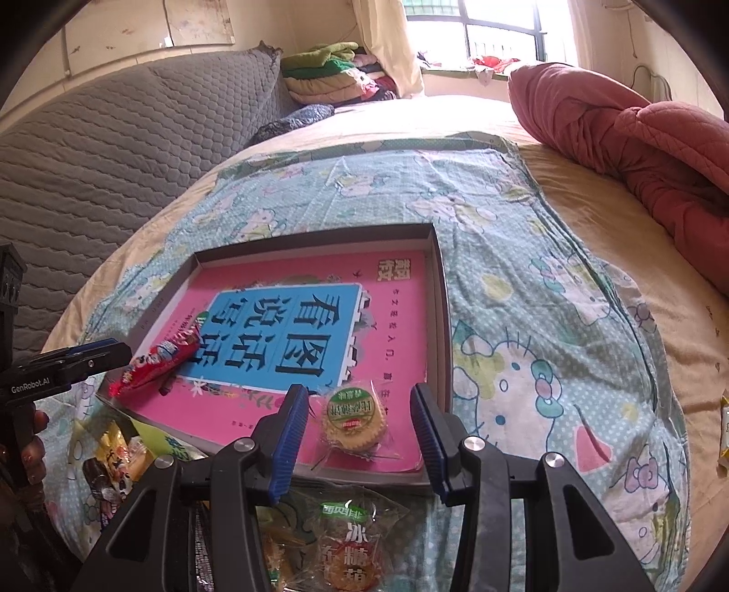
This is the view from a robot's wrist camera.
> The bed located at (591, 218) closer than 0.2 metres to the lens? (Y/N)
N
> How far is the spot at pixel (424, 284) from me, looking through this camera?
Approximately 0.232 metres.
